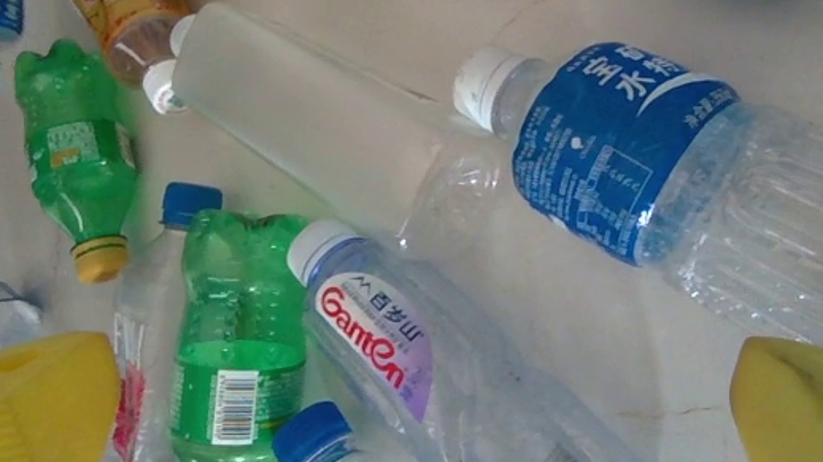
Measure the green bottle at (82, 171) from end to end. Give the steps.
Actual span ≈ 16.2 cm
Edges: (55, 42), (106, 280)
Apparent span = √((106 − 55)² + (280 − 42)²) = 243 px
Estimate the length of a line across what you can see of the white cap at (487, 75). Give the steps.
Actual span ≈ 2.7 cm
Edges: (468, 117), (500, 50)
Apparent span = √((500 − 468)² + (117 − 50)²) = 74 px
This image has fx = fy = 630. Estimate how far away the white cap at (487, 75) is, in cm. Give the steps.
Distance from the camera = focal length × actual span / apparent span = 630 × 2.7 / 74 = 23.0 cm
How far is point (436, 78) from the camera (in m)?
0.293
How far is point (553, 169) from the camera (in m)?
0.189
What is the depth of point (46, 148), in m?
0.378
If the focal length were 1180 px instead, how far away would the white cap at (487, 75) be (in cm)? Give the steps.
Distance from the camera = focal length × actual span / apparent span = 1180 × 2.7 / 74 = 43.1 cm
